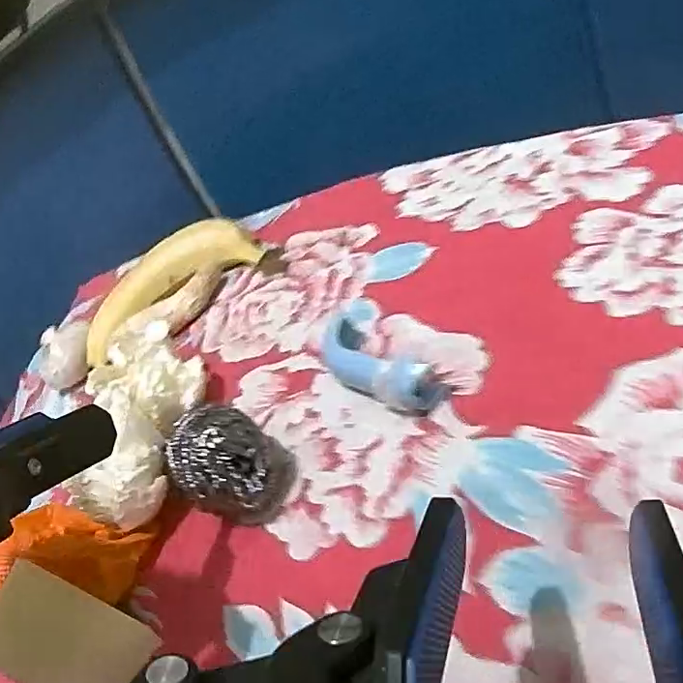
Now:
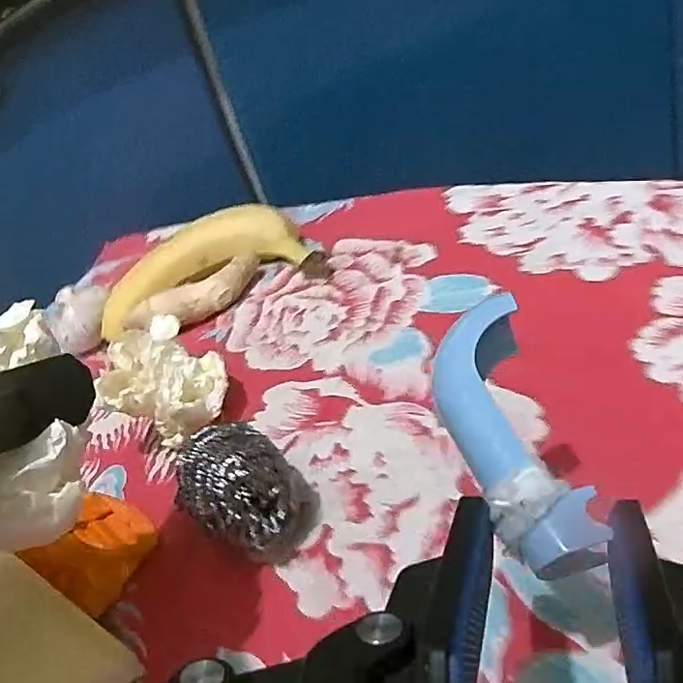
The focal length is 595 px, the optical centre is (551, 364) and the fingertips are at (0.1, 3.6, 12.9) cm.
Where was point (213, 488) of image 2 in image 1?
[198, 458]
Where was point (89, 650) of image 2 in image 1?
[109, 634]
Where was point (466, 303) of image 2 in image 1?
[408, 268]
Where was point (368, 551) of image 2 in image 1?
[343, 493]
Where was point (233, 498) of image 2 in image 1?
[216, 464]
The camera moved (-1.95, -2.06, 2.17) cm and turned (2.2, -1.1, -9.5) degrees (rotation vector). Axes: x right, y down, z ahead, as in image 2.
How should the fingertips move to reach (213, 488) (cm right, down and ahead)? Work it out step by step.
Same point in image 1: (198, 458)
Lens distortion: too large to triangulate
Depth ~ 17.0 cm
Right of the camera ~ -11.1 cm
Down from the camera ~ 4.1 cm
From the fingertips = (right, down, depth) - fingertips = (-11.1, 4.1, 17.0) - (0.1, 3.6, 12.9) = (-11.2, 0.5, 4.1) cm
Between the fingers? no
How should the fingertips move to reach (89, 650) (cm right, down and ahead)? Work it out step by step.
Same point in image 1: (109, 634)
Lens distortion: too large to triangulate
Depth ~ 14.5 cm
Right of the camera ~ -16.5 cm
Down from the camera ~ 10.2 cm
From the fingertips = (right, down, depth) - fingertips = (-16.5, 10.2, 14.5) - (0.1, 3.6, 12.9) = (-16.6, 6.6, 1.6) cm
Between the fingers? no
